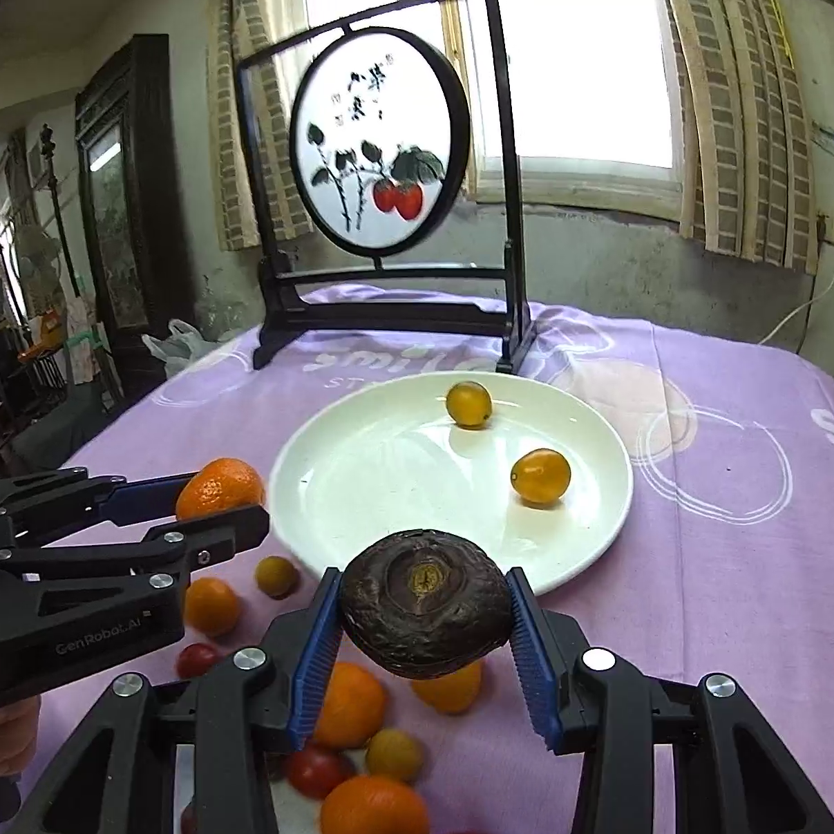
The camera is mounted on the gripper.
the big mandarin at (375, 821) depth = 11.9 centimetres
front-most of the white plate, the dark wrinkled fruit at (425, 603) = The dark wrinkled fruit
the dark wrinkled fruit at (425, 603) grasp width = 4.2 centimetres
